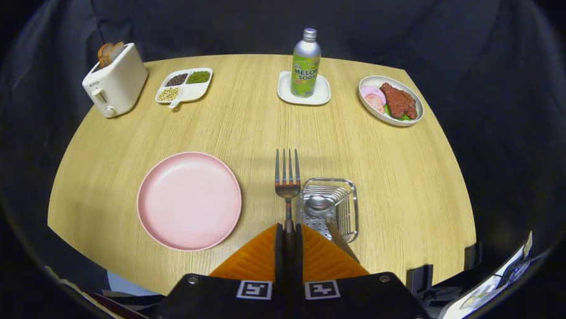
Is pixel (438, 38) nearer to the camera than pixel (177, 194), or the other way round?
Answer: pixel (177, 194)
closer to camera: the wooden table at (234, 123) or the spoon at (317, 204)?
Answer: the spoon
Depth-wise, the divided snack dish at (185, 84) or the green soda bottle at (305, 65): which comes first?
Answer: the green soda bottle
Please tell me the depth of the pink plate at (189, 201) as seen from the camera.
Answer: 33.1cm
